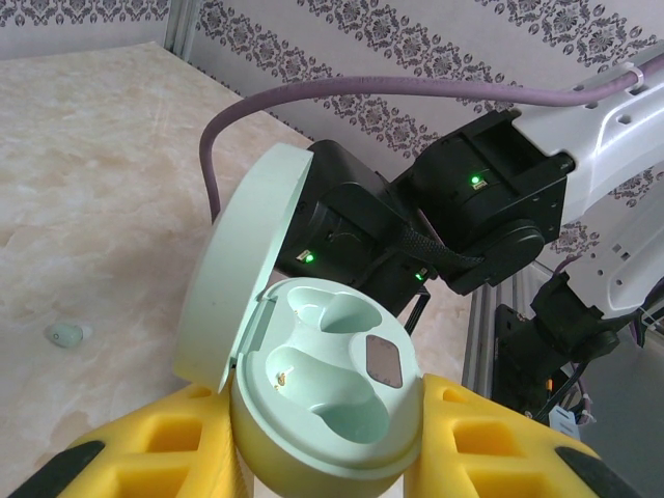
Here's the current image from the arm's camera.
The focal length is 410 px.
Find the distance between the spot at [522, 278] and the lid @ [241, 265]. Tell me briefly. Somewhere around 28.5 inches.
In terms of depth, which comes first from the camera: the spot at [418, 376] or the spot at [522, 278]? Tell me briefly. The spot at [418, 376], it seems.
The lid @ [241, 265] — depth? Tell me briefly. Estimated at 2.7 inches.
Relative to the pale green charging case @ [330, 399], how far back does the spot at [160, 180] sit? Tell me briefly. Roughly 16.1 inches farther from the camera.
